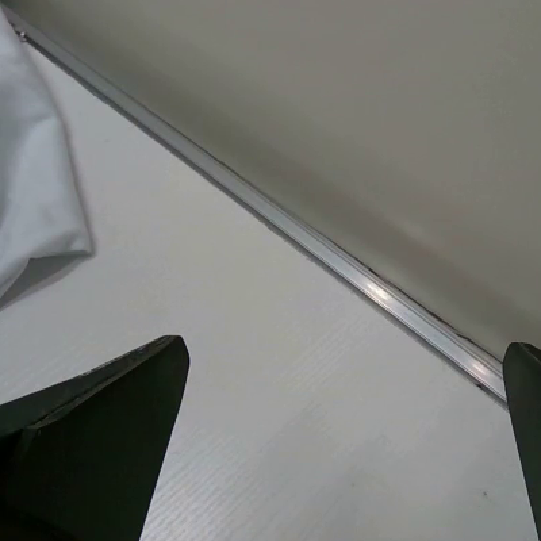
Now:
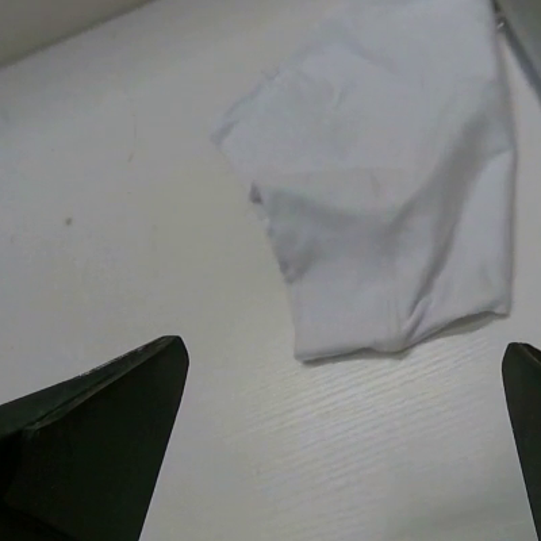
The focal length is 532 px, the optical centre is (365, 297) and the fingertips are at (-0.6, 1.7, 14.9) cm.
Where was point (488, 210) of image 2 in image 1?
[42, 166]
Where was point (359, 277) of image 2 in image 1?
out of view
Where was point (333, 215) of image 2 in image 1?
out of view
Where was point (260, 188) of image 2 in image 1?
out of view
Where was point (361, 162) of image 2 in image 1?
out of view
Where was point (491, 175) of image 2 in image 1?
[38, 138]
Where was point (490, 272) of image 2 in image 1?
[54, 211]
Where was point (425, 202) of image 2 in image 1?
out of view
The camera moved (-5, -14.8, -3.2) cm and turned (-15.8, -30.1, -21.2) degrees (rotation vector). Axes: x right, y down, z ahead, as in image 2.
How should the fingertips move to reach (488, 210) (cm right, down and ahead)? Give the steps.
Same point in image 1: (42, 166)
Lens distortion: small
With the camera's turn undone = (42, 166) rotated by (15.8, 30.1, 21.2) degrees = (424, -35)
Shift in y = -35 - 210 = -245 px
Pixels from centre = -35 - 297 = -332 px
Depth = (focal length * move down - pixels from centre * move ahead) / shift = (532 * (-14.8) - (-332) * (-3.2)) / (-245) = (-7873.6 - 1062.4) / (-245) = -8936 / (-245) = 36.5 cm
Right of the camera = (x - centre x) * depth / focal length = (488 - 365) * 36.5 / 532 = 8.4 cm
Down from the camera = (y - centre y) * depth / focal length = (210 - 297) * 36.5 / 532 = -6.0 cm
From the fingertips = (right, down, depth) - fingertips = (8.4, -6.0, 36.5) - (-0.6, 1.7, 14.9) = (9.0, -7.7, 21.6) cm
Would closing now pinch that exact spot? no
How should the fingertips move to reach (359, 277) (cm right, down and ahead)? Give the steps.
Same point in image 1: out of view, so can't triangulate
Depth ≈ 35.8 cm
Right of the camera = (x - centre x) * depth / focal length = (359 - 365) * 35.8 / 532 = -0.4 cm
Down from the camera = (y - centre y) * depth / focal length = (277 - 297) * 35.8 / 532 = -1.3 cm
From the fingertips = (right, down, depth) - fingertips = (-0.4, -1.3, 35.8) - (-0.6, 1.7, 14.9) = (0.2, -3.0, 20.9) cm
Would closing now pinch that exact spot? no
